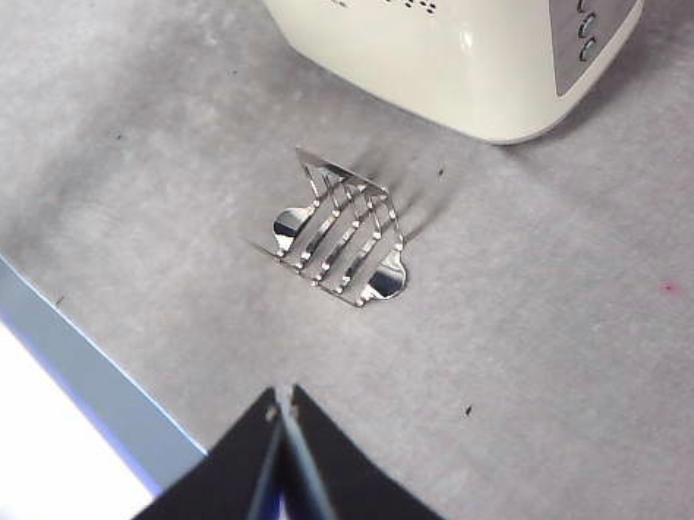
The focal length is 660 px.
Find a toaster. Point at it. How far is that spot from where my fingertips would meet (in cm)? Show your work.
Where the fingertips would meet: at (289, 434), depth ≈ 12.3 cm
Toaster: at (479, 28), depth ≈ 32.8 cm
Forward = object depth − fingertip depth = 32.8 − 12.3 = 20.5 cm
Right of the fingertips ≈ 9.6 cm
Down from the fingertips ≈ -15.2 cm
Distance = √(forward² + right² + down²) = √(20.5² + 9.6² + (-15.2)²) = 27.3 cm
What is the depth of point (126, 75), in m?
0.620
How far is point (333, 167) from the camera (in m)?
0.478
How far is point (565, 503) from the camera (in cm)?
36.0
